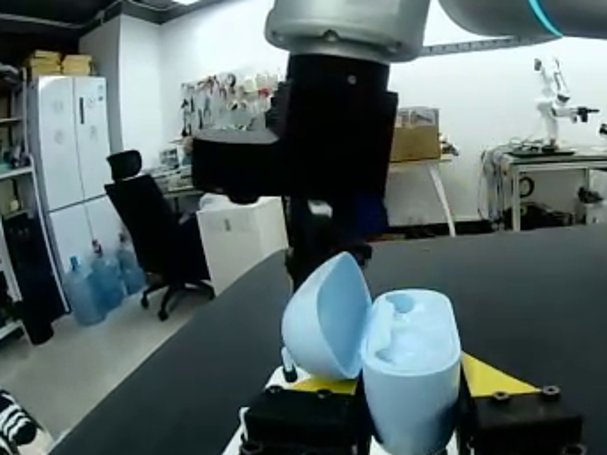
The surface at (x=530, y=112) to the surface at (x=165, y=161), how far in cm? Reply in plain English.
That's roughly 342 cm.

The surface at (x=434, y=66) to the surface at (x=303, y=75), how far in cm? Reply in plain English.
That's roughly 296 cm.

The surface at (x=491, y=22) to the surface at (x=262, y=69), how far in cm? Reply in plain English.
That's roughly 333 cm.

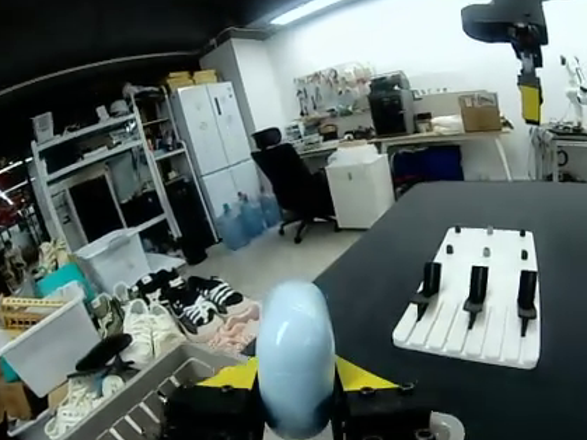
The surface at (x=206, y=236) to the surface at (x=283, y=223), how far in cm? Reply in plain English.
That's roughly 92 cm.

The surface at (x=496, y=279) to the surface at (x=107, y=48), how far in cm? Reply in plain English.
That's roughly 401 cm.

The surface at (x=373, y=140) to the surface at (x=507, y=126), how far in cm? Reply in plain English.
That's roughly 136 cm.

